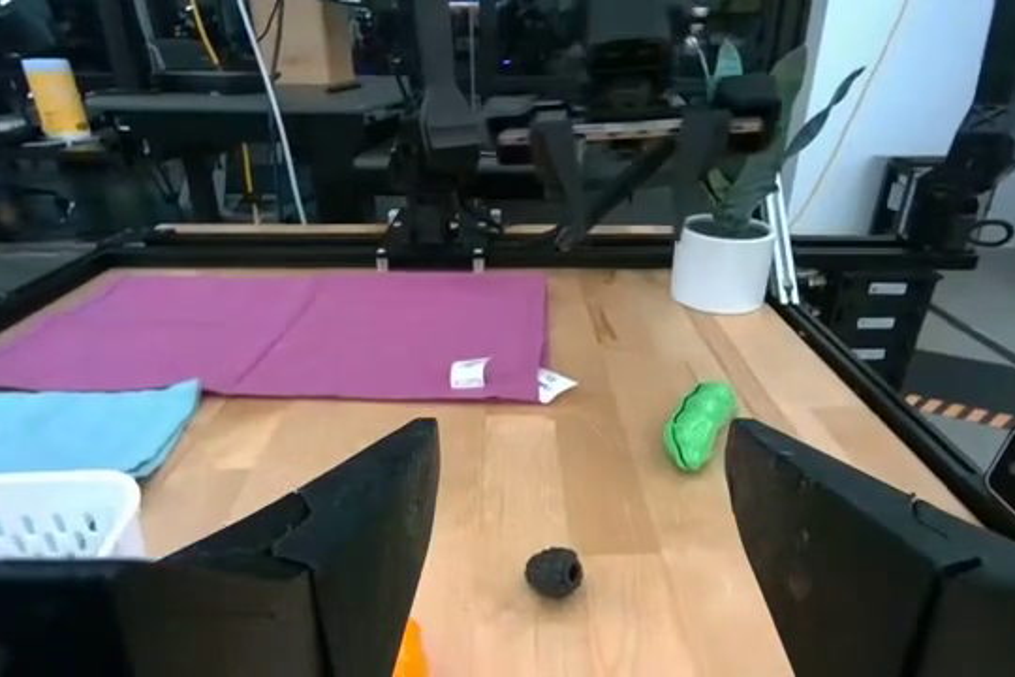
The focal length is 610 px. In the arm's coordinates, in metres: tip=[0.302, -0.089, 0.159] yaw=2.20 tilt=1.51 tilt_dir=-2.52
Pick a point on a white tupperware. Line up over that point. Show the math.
White tupperware: at (29, 512)
Where the gripper would land: below the picture
Offset right in the picture ≈ -0.200 m
Offset up in the picture ≈ 0.094 m
Picture right, in the arm's axes = (cos(yaw), sin(yaw)) = (cos(2.20), sin(2.20)) = (-0.589, 0.808)
Picture up, in the arm's axes = (-sin(yaw), cos(yaw)) = (-0.808, -0.589)
Move = offset right × picture right + offset up × picture up = -0.200 × (-0.589, 0.808) + 0.094 × (-0.808, -0.589) = (0.042, -0.217) m
New position = tip + move = (0.302, -0.089) + (0.042, -0.217) = (0.344, -0.306) m
Distance to move = √(0.042² + (-0.217)²) = 0.221 m
Lined up before the move (within 0.02 m)? 0.221 ≥ 0.02, so no
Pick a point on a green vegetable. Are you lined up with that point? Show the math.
Green vegetable: at (696, 424)
Where the gripper would land: below the picture
Offset right in the picture ≈ 0.097 m
Offset up in the picture ≈ 0.236 m
Picture right, in the arm's axes = (cos(yaw), sin(yaw)) = (cos(2.20), sin(2.20)) = (-0.589, 0.808)
Picture up, in the arm's axes = (-sin(yaw), cos(yaw)) = (-0.808, -0.589)
Move = offset right × picture right + offset up × picture up = 0.097 × (-0.589, 0.808) + 0.236 × (-0.808, -0.589) = (-0.248, -0.061) m
New position = tip + move = (0.302, -0.089) + (-0.248, -0.061) = (0.054, -0.150) m
Distance to move = √((-0.248)² + (-0.061)²) = 0.255 m
Lined up (within 0.02 m)? 0.255 ≥ 0.02, so no
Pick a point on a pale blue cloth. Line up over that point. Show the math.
Pale blue cloth: at (47, 424)
Where the gripper would land: below the picture
Offset right in the picture ≈ -0.329 m
Offset up in the picture ≈ 0.256 m
Picture right, in the arm's axes = (cos(yaw), sin(yaw)) = (cos(2.20), sin(2.20)) = (-0.589, 0.808)
Picture up, in the arm's axes = (-sin(yaw), cos(yaw)) = (-0.808, -0.589)
Move = offset right × picture right + offset up × picture up = -0.329 × (-0.589, 0.808) + 0.256 × (-0.808, -0.589) = (-0.013, -0.417) m
New position = tip + move = (0.302, -0.089) + (-0.013, -0.417) = (0.289, -0.506) m
Distance to move = √((-0.013)² + (-0.417)²) = 0.417 m
Lined up before the move (within 0.02 m)? 0.417 ≥ 0.02, so no
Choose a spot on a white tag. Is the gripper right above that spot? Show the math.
White tag: at (470, 377)
Where the gripper would land: below the picture
Offset right in the picture ≈ -0.051 m
Offset up in the picture ≈ 0.313 m
Picture right, in the arm's axes = (cos(yaw), sin(yaw)) = (cos(2.20), sin(2.20)) = (-0.589, 0.808)
Picture up, in the arm's axes = (-sin(yaw), cos(yaw)) = (-0.808, -0.589)
Move = offset right × picture right + offset up × picture up = -0.051 × (-0.589, 0.808) + 0.313 × (-0.808, -0.589) = (-0.223, -0.226) m
New position = tip + move = (0.302, -0.089) + (-0.223, -0.226) = (0.079, -0.315) m
Distance to move = √((-0.223)² + (-0.226)²) = 0.317 m
Lined up (within 0.02 m)? 0.317 ≥ 0.02, so no
